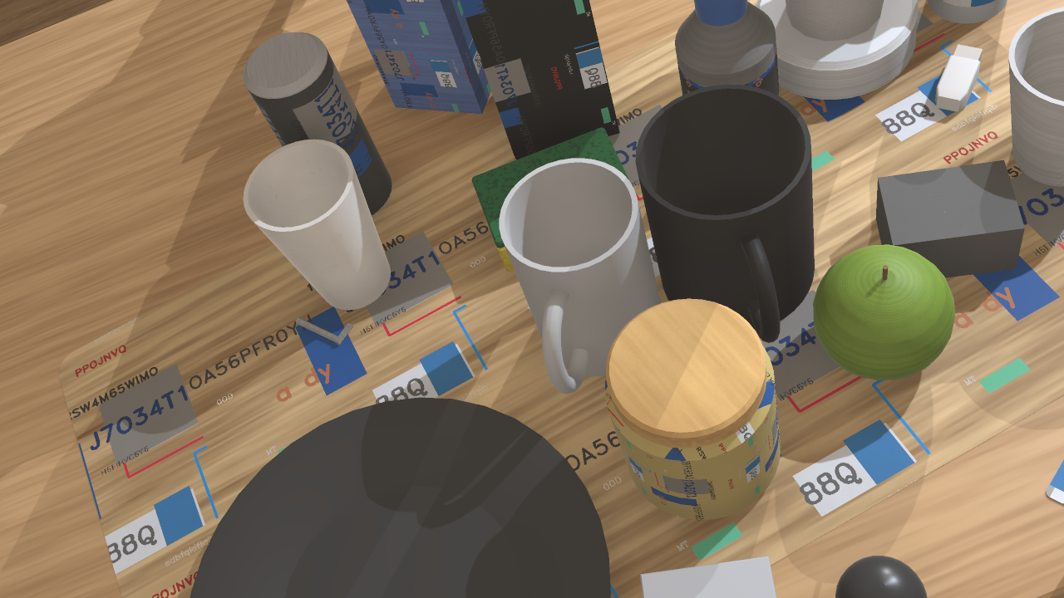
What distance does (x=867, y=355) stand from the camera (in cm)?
61.3

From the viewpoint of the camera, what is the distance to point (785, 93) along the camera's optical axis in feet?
2.556

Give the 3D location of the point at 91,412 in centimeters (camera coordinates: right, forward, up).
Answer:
(-28.4, 75.9, -7.3)

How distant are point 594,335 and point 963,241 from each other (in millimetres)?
210

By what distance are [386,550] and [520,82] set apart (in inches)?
11.66

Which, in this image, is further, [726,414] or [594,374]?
[594,374]

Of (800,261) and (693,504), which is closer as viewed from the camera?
(693,504)

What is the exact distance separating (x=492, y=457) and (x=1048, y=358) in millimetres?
309

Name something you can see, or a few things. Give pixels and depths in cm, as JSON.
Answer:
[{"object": "cup", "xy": [329, 240], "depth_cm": 68.7}, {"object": "mug", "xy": [731, 174], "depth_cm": 70.6}]

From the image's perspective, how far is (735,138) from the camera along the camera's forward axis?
677mm

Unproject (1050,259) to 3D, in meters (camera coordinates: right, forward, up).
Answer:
(0.296, 0.672, 0.023)

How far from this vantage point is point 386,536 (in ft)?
2.171

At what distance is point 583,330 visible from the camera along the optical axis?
25.61 inches

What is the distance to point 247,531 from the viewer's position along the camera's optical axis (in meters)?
0.671

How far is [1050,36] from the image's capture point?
2.209 ft

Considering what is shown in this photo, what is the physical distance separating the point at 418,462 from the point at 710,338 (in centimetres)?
19.9

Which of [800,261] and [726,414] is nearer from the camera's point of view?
[726,414]

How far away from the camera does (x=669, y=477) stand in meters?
0.587
